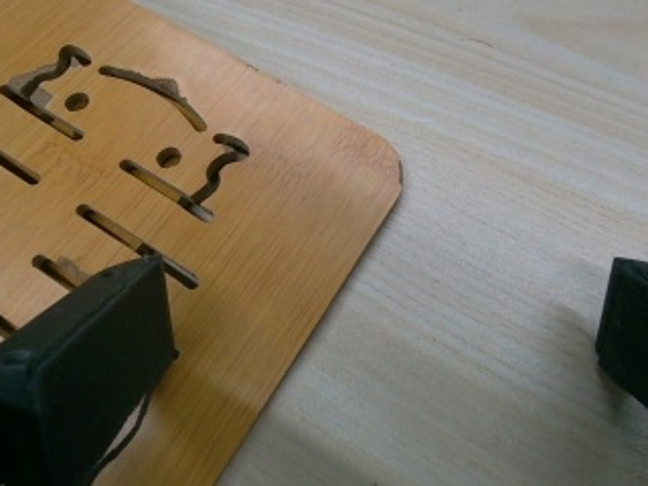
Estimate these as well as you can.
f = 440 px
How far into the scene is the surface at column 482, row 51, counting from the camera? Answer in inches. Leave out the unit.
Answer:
5
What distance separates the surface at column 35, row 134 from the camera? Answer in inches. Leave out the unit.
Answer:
5
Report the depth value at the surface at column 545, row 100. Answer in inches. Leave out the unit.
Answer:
5
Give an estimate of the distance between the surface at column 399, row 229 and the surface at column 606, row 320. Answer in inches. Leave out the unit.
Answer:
2
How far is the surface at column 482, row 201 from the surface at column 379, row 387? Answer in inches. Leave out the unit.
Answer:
2
